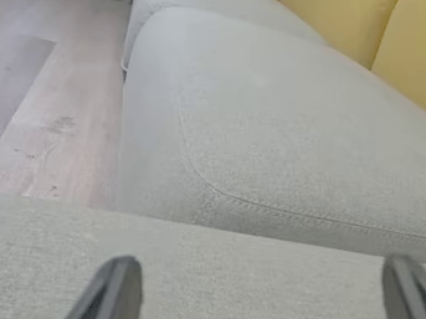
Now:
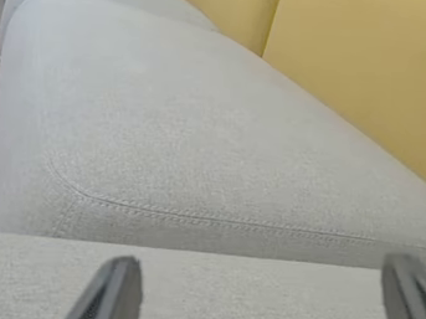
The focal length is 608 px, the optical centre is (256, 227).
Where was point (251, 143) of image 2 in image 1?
[369, 152]
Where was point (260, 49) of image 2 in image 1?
[369, 62]
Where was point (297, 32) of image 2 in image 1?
[408, 47]
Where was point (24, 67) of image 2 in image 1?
[156, 77]
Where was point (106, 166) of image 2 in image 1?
[239, 168]
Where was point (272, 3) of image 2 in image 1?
[383, 18]
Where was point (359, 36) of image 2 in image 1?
out of view
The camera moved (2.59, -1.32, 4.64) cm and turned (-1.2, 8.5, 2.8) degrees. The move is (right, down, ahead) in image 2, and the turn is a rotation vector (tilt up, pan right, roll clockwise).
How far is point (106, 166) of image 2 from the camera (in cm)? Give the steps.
Match in image 1: (239, 168)
Lens distortion: small
With the camera's turn undone = (239, 168) rotated by (1.2, -8.5, -2.8) degrees = (144, 157)
Shift in x = 144 - 106 = 38 px
Pixels from centre = 144 - 256 = -112 px
Depth = (focal length · move right - pixels from centre · move ahead) / shift = (608 · 2.59 - (-112) · 4.64) / 38 = (1574.72 - (-519.68)) / 38 = 2094.4 / 38 = 55.1 cm
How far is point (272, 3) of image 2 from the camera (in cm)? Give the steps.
Match in image 1: (383, 18)
Lens distortion: small
With the camera's turn undone = (383, 18) rotated by (1.2, -8.5, -2.8) degrees = (281, 4)
Shift in x = 281 - 272 = 9 px, too small to triangulate
Depth by eye ≈ 161.8 cm
